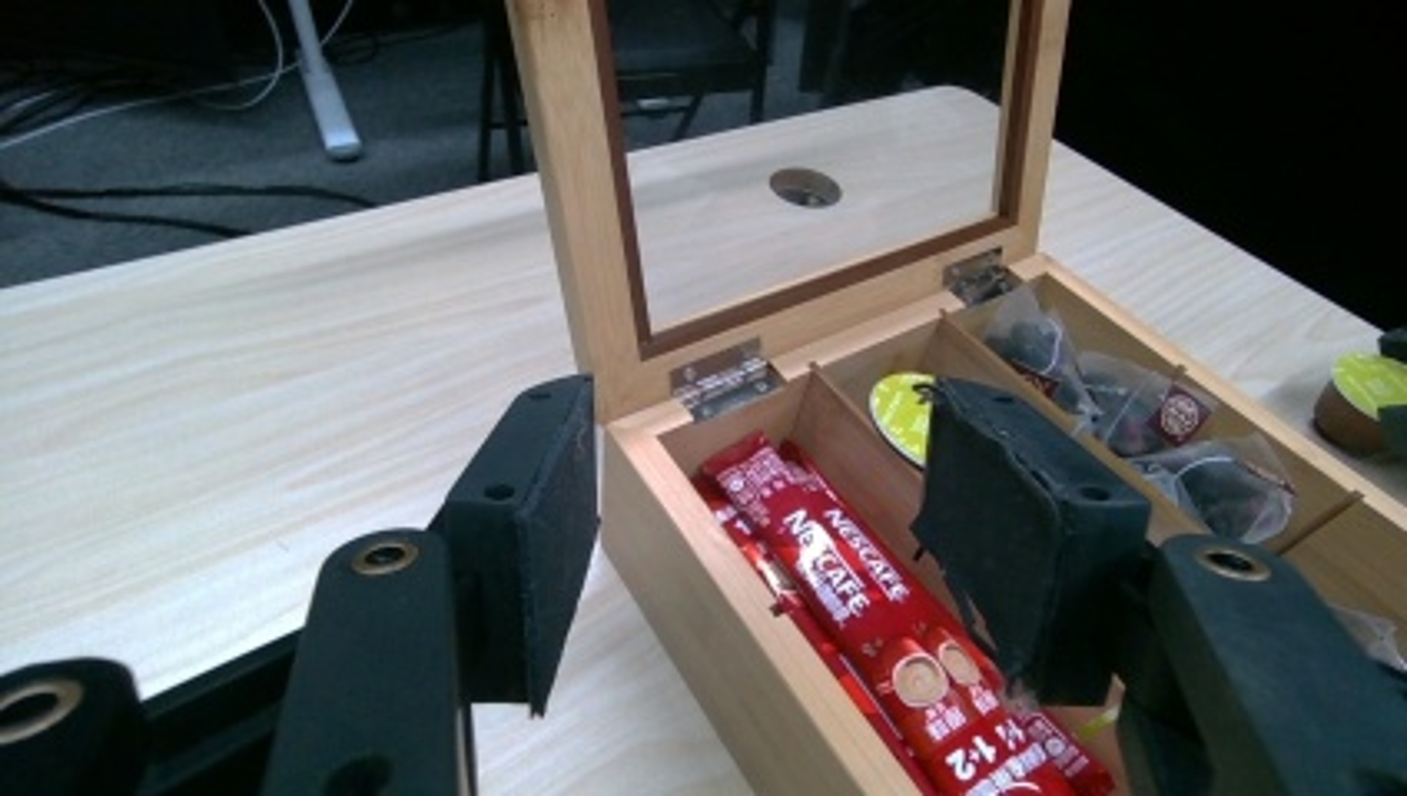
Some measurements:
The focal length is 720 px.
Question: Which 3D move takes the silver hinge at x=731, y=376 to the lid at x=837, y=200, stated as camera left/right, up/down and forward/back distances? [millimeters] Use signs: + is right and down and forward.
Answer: 40, -66, 15

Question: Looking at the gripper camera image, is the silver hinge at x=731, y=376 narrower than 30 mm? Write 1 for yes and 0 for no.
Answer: 1

